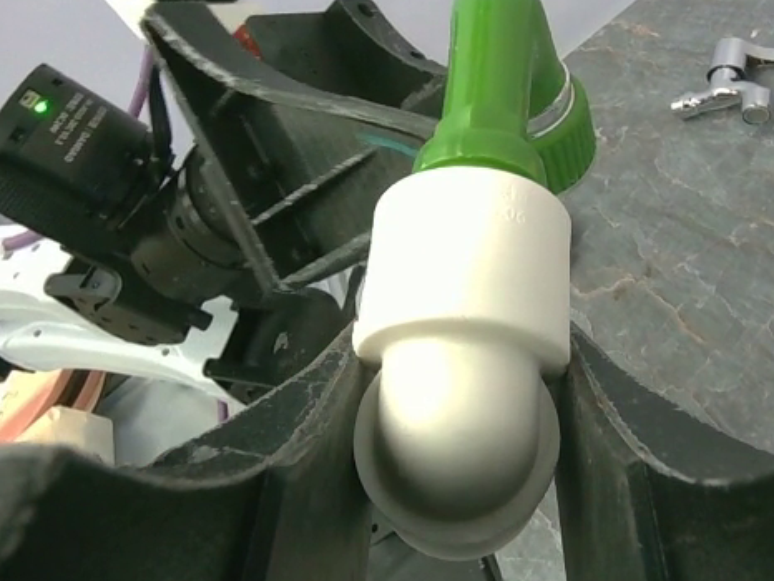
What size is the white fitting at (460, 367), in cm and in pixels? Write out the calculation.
True span ≈ 6.5 cm
Edges: (458, 558), (463, 168)
Span in pixels = √((463 - 458)² + (558 - 168)²) = 390 px
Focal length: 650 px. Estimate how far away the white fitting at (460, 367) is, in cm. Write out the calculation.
Depth = focal length × true span / span in pixels = 650 × 6.5 / 390 = 10.8 cm
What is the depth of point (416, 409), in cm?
10.0
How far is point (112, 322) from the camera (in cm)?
32.9
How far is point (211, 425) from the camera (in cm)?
64.1
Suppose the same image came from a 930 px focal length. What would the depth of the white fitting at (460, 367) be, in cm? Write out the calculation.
Depth = focal length × true span / span in pixels = 930 × 6.5 / 390 = 15.5 cm
